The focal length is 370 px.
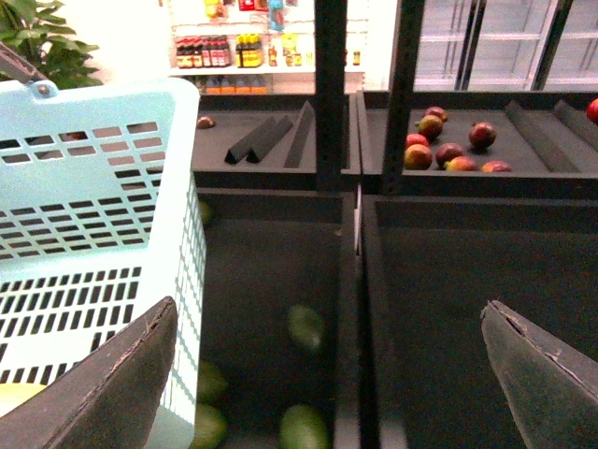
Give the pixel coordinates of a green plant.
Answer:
(37, 37)

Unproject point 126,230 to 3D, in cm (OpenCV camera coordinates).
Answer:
(-19.2, 0.2, 41.1)

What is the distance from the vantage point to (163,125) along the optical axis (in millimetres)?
318

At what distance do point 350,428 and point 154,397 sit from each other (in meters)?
0.363

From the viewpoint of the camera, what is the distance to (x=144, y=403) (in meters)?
0.083

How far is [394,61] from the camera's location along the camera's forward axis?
2.204ft

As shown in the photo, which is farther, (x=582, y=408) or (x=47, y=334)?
(x=47, y=334)

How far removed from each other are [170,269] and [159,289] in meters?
0.013

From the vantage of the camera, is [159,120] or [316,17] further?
[316,17]

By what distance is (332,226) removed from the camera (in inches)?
34.07

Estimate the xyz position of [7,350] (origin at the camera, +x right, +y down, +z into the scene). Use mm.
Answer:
(-282, 117, 357)

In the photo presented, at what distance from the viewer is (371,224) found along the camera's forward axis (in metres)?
0.753

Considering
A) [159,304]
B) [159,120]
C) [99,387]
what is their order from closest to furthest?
[99,387] → [159,304] → [159,120]

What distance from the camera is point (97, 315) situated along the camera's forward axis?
14.88 inches

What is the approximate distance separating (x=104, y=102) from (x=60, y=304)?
22.1 cm

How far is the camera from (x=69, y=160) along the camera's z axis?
0.336 m

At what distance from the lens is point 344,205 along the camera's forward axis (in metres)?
0.821

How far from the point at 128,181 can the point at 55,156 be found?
6.6 centimetres
